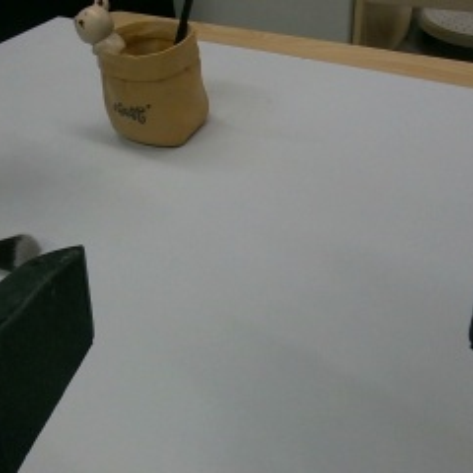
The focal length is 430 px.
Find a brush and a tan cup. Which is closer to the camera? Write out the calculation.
Brush: pixel (6, 253), depth ≈ 25.8 cm
Tan cup: pixel (154, 87), depth ≈ 31.0 cm
Depths: 25.8 < 31.0
Closer: brush
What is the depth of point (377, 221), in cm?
26.7
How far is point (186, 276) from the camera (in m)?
0.251
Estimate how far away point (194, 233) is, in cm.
27.6
